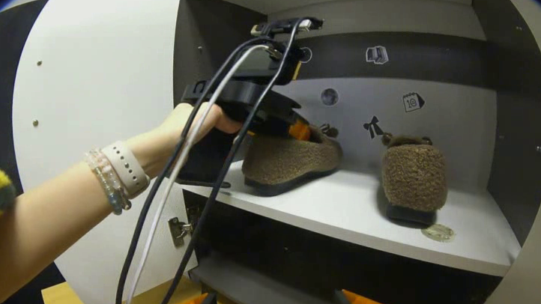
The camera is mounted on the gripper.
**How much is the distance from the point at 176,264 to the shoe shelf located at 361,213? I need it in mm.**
That's roughly 342 mm.

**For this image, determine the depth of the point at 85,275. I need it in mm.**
234 mm, roughly.

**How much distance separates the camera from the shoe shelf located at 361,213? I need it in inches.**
Estimated at 9.6 in.

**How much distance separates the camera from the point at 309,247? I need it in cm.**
About 47.3 cm.

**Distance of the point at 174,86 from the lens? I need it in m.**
Roughly 0.372 m from the viewpoint.

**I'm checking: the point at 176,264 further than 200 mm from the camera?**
yes

